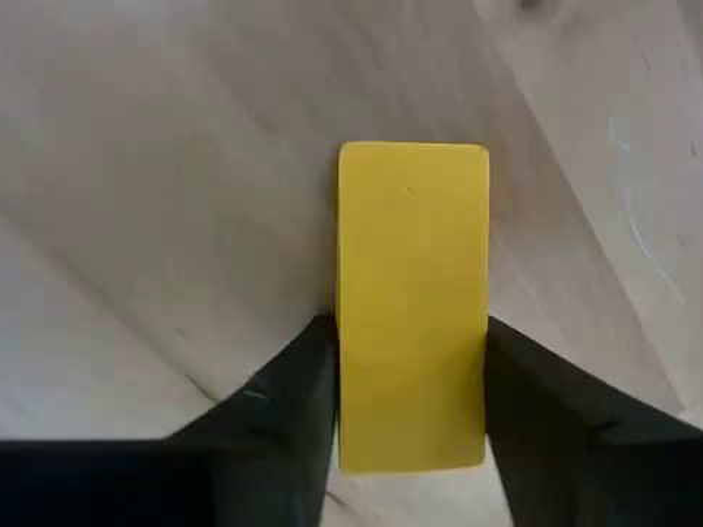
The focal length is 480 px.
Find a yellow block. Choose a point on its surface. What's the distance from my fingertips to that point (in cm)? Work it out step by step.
Where the fingertips would meet: at (415, 341), depth ≈ 10.9 cm
Yellow block: at (412, 248), depth ≈ 8.7 cm
Forward = object depth − fingertip depth = 8.7 − 10.9 = -2.2 cm
Right of the fingertips ≈ -0.3 cm
Down from the fingertips ≈ -2.1 cm
Straight-line distance = √(forward² + right² + down²) = √((-2.2)² + (-0.3)² + (-2.1)²) = 3.1 cm
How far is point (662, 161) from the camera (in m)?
0.092
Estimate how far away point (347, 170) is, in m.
0.083
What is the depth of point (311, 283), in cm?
9.2
